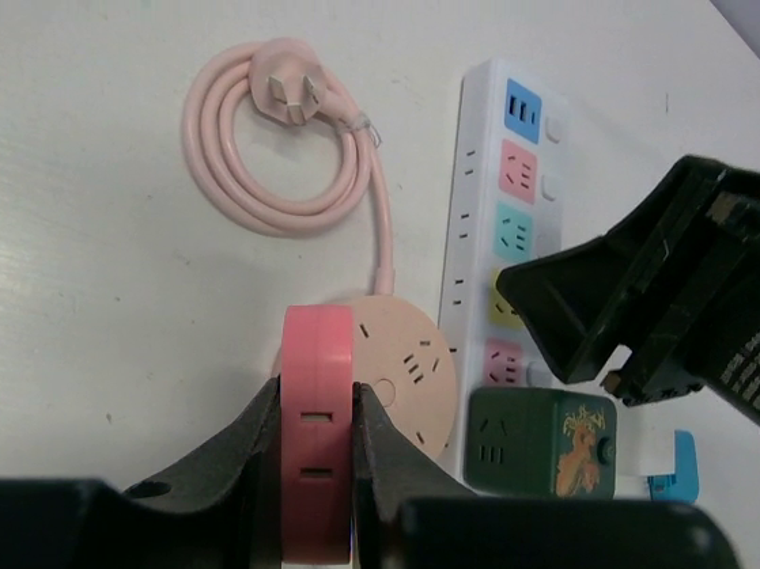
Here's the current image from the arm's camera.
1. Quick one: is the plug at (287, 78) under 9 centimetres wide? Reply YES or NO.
YES
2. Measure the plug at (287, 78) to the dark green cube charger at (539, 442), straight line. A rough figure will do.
Estimated: 21 centimetres.
